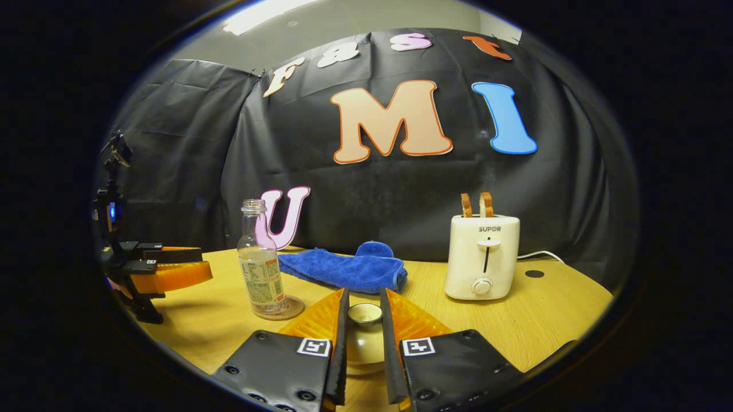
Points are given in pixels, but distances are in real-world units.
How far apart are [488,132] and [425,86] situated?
28.1cm

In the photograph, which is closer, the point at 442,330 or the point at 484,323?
the point at 442,330

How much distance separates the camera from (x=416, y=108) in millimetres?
493

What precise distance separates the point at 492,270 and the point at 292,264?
43.8 centimetres

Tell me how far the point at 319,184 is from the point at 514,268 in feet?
2.150

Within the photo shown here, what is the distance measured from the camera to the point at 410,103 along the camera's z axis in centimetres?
49.6

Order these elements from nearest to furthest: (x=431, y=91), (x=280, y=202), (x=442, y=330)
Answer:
(x=442, y=330), (x=431, y=91), (x=280, y=202)

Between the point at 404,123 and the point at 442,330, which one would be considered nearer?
the point at 442,330

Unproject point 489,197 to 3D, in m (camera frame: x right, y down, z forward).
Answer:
(0.249, -0.030, 0.313)

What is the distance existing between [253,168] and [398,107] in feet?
2.618

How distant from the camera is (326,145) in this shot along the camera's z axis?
633mm

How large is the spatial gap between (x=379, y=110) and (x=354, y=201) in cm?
37.0

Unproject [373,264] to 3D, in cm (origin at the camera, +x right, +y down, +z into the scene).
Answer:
(1.3, 13.1, 37.9)

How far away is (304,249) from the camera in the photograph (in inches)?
28.43

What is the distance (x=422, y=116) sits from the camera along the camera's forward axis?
0.489m

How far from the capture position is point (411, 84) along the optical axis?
0.489m

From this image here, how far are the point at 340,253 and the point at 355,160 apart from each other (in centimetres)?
38.7

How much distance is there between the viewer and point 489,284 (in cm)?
22.6

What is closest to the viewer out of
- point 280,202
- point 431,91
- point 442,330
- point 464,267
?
point 442,330

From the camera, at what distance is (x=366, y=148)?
0.568 metres

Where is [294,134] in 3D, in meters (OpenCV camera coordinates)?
(-0.320, -0.381, 0.697)

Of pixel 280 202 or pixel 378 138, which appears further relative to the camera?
pixel 280 202

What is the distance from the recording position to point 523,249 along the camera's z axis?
0.388 m
